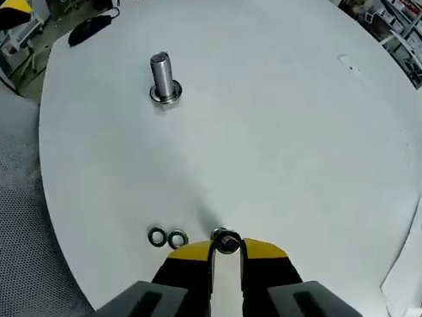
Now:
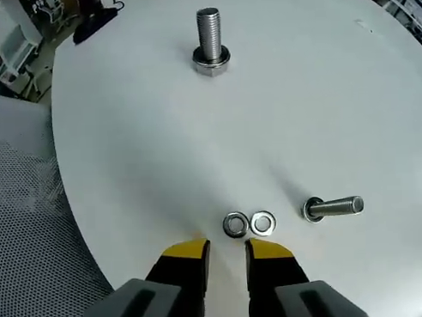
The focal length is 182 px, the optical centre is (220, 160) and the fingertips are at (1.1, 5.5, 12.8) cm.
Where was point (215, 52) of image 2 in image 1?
[168, 91]
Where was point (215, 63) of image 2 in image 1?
[168, 99]
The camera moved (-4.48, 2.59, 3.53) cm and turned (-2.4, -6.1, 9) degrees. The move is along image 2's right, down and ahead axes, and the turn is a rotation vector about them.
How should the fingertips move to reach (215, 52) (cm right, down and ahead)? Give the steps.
Same point in image 1: (168, 91)
Lens distortion: too large to triangulate
Depth ≈ 14.8 cm
Right of the camera ≈ -0.4 cm
Down from the camera ≈ -10.0 cm
Offset = (right, down, depth) - fingertips = (-0.4, -10.0, 14.8) - (1.1, 5.5, 12.8) = (-1.5, -15.5, 2.0) cm
Between the fingers? no
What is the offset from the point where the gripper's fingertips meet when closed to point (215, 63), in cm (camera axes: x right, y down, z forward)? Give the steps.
Same point in image 1: (168, 99)
Lens distortion: too large to triangulate
Depth ≈ 15.5 cm
Right of the camera ≈ -0.4 cm
Down from the camera ≈ -9.3 cm
Offset = (right, down, depth) - fingertips = (-0.4, -9.3, 15.5) - (1.1, 5.5, 12.8) = (-1.5, -14.8, 2.7) cm
Between the fingers? no
